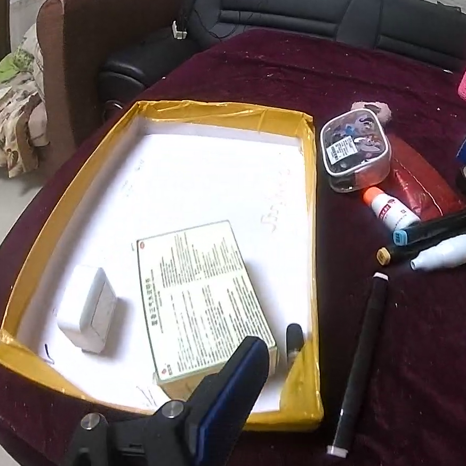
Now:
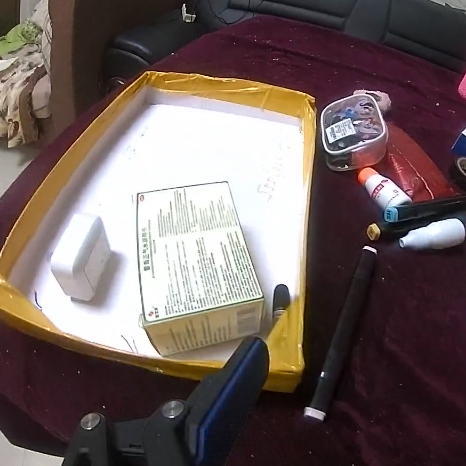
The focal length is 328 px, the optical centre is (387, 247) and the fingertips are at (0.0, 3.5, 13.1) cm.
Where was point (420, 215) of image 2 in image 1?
[430, 234]
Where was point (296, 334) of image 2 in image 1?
[313, 378]
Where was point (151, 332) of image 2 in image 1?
[167, 388]
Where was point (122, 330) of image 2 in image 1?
[138, 382]
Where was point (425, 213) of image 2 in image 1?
[435, 231]
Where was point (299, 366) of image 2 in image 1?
[319, 413]
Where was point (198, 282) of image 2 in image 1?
[208, 334]
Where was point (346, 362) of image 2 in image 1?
[365, 396]
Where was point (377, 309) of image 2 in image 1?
[391, 337]
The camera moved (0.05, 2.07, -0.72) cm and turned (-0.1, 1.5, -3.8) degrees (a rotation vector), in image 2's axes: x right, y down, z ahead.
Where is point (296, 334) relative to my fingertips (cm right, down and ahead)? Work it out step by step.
In image 1: (313, 378)
Lens distortion: too large to triangulate
Depth by eye ≈ 16.5 cm
Right of the camera ≈ -4.8 cm
Down from the camera ≈ 4.6 cm
Offset = (right, down, depth) - fingertips = (-4.8, 4.6, 16.5) - (0.0, 3.5, 13.1) = (-4.8, 1.1, 3.4) cm
Between the fingers? no
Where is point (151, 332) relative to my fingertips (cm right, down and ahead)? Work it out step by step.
In image 1: (167, 388)
Lens distortion: too large to triangulate
Depth by eye ≈ 13.4 cm
Right of the camera ≈ -12.3 cm
Down from the camera ≈ 4.4 cm
Offset = (right, down, depth) - fingertips = (-12.3, 4.4, 13.4) - (0.0, 3.5, 13.1) = (-12.3, 0.9, 0.3) cm
Between the fingers? no
